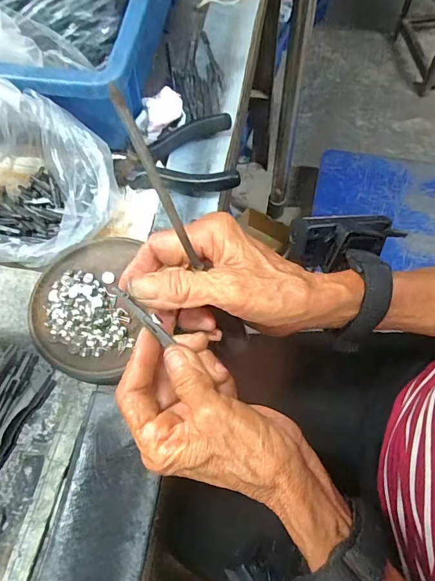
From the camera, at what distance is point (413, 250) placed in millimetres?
959

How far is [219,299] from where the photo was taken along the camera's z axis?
0.222 meters

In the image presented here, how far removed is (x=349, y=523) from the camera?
193mm

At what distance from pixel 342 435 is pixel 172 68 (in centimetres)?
40.8

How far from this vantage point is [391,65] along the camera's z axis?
1.483m

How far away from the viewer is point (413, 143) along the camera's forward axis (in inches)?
51.60

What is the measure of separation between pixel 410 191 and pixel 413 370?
31.88 inches

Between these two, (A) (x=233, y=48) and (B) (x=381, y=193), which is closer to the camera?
(A) (x=233, y=48)

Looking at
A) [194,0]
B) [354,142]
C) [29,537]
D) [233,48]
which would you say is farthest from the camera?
[354,142]

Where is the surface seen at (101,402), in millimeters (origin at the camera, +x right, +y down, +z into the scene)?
(-78, 79, 266)

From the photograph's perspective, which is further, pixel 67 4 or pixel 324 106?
pixel 324 106

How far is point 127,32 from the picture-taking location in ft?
1.155

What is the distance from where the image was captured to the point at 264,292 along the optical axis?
0.223 meters

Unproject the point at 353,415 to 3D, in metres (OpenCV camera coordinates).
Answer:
(0.137, 0.127, 0.380)

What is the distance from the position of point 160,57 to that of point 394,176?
31.66 inches

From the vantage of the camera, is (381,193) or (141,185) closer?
(141,185)

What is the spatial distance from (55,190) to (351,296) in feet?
0.840

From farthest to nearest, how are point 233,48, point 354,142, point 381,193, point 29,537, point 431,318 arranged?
point 354,142
point 381,193
point 233,48
point 431,318
point 29,537

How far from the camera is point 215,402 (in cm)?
19.7

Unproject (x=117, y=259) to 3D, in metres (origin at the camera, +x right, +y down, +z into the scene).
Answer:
(-0.077, -0.020, 0.328)

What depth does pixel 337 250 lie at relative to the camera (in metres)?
0.276

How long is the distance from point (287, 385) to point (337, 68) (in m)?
1.417

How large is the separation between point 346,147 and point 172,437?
1336mm
